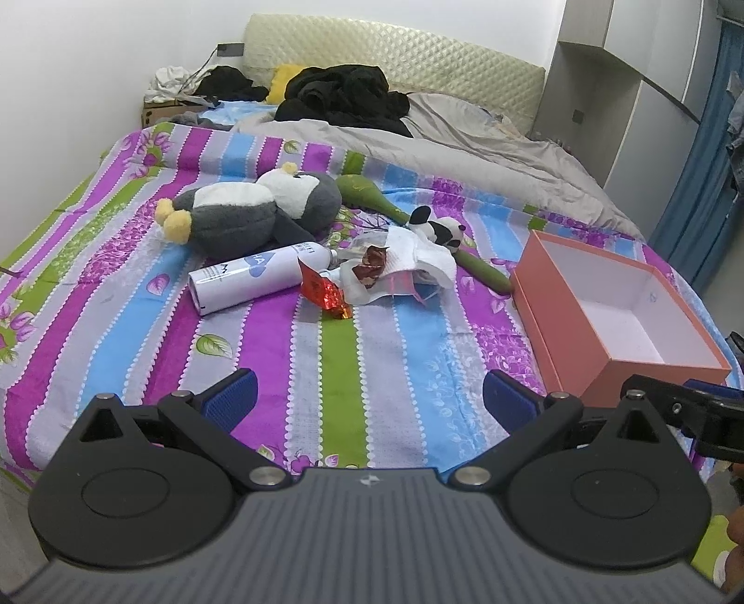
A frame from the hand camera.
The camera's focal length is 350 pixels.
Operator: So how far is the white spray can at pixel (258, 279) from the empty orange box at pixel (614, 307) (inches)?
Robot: approximately 27.0 inches
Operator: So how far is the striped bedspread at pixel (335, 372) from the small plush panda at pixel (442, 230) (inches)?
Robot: approximately 12.5 inches
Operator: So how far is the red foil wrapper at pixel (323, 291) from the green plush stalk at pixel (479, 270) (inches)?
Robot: approximately 11.3 inches
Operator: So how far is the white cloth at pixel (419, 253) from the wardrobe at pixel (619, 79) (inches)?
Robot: approximately 84.5 inches
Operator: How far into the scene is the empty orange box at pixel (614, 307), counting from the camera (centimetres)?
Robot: approximately 60.7 centimetres
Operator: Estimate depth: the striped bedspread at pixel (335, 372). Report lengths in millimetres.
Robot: approximately 391 millimetres
